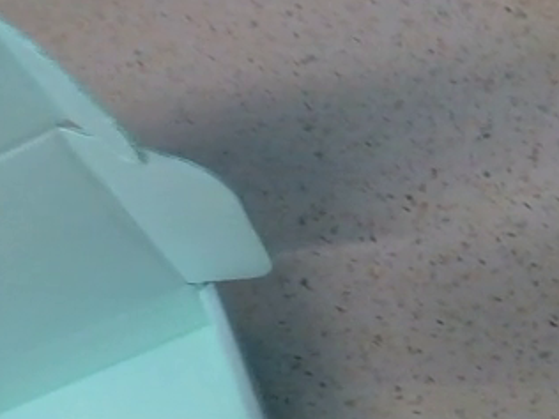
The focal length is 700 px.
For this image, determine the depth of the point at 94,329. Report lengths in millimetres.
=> Around 249 millimetres.
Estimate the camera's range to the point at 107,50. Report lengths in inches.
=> Somewhere near 16.7 inches.
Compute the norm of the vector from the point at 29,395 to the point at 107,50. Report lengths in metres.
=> About 0.228 metres, straight-line.
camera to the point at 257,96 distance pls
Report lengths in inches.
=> About 14.6 inches from the camera.
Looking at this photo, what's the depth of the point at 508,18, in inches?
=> About 13.7 inches.
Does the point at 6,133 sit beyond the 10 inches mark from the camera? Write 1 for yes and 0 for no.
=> 0
